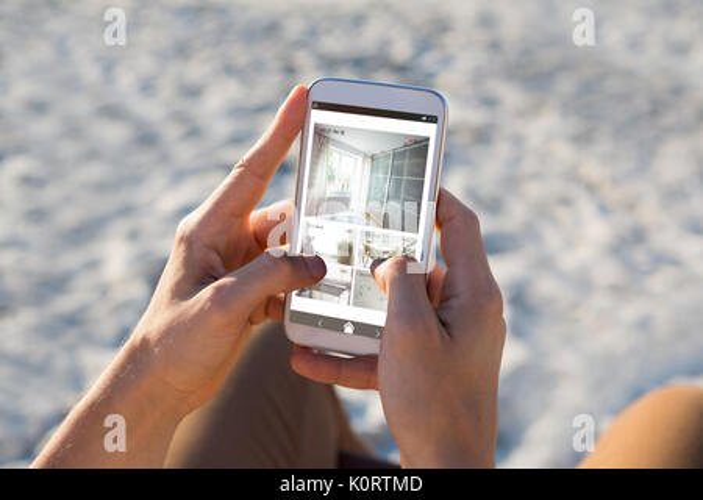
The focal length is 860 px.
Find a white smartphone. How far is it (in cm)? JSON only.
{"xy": [363, 203], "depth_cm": 42.6}
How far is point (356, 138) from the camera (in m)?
0.428
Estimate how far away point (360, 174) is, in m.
0.426
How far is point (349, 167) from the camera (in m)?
0.428
